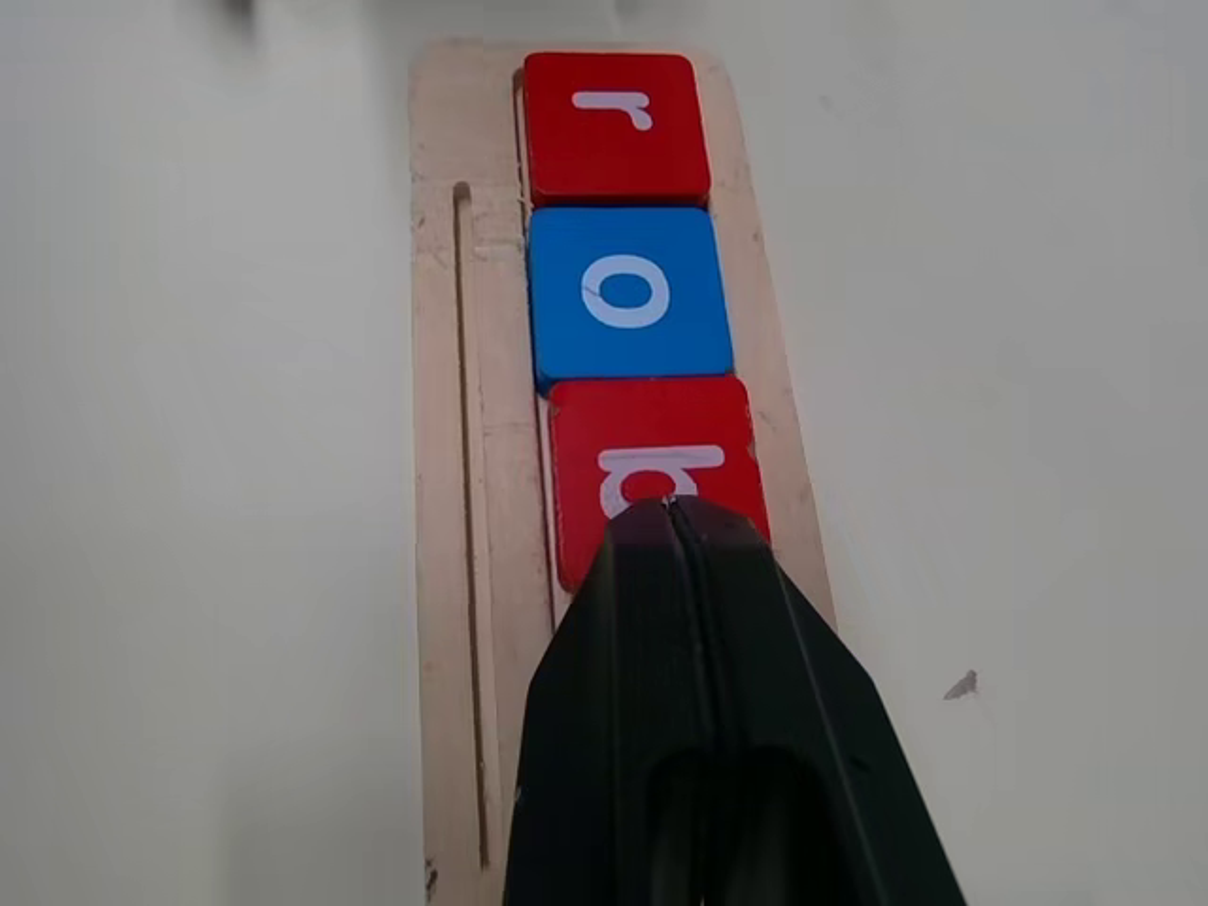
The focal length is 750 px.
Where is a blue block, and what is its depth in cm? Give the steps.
Position in the image: (627, 291)
Opposite edges: (531, 301), (722, 282)
Size in the image = √((722 - 531)² + (301 - 282)²) = 192 px
Physical size ≈ 3.2 cm
Depth = focal length × physical size / size in the image = 750 × 3.2 / 192 = 12.5 cm
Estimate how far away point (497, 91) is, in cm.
13.3
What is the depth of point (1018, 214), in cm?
14.7
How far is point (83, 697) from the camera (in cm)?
10.2
